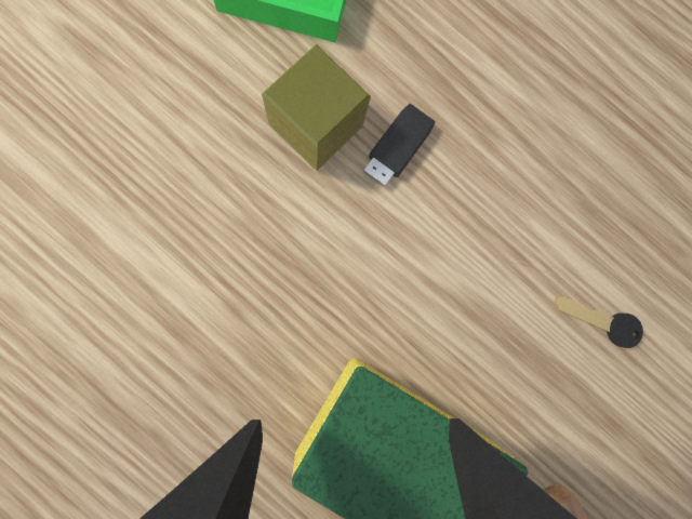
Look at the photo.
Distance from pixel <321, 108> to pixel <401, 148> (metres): 0.053
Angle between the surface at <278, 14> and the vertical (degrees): 0
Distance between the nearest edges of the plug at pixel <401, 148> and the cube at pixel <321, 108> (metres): 0.012
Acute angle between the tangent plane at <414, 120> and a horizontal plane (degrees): 1
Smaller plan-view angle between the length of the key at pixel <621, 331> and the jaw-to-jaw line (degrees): 15
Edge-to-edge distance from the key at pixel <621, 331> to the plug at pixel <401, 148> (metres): 0.110
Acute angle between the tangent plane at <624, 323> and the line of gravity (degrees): 90
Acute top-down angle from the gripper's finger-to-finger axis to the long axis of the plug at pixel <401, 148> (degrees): 54
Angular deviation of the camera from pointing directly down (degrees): 8
